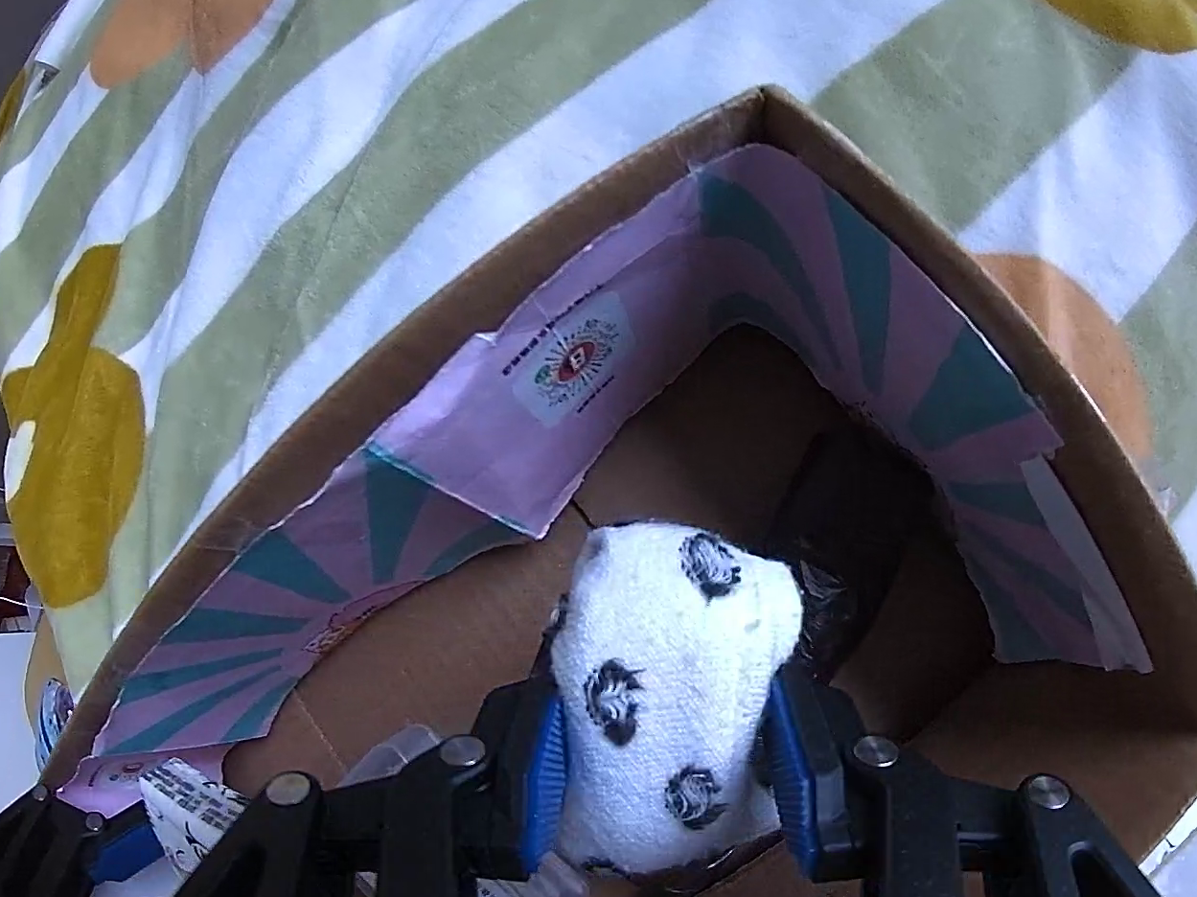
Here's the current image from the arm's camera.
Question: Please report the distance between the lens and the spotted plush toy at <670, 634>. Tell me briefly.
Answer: The camera sees the spotted plush toy at <670, 634> at a depth of 9.2 cm.

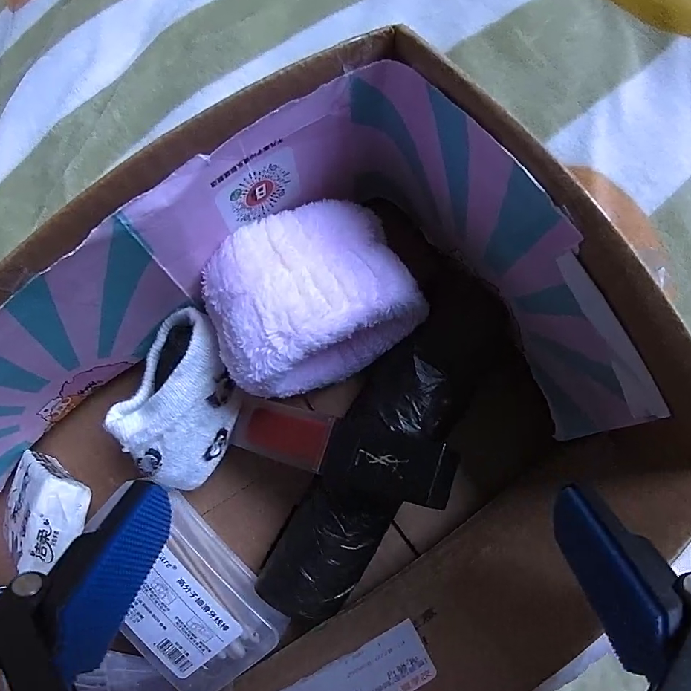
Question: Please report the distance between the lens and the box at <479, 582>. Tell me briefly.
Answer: The camera sees the box at <479, 582> at a depth of 12.6 cm.

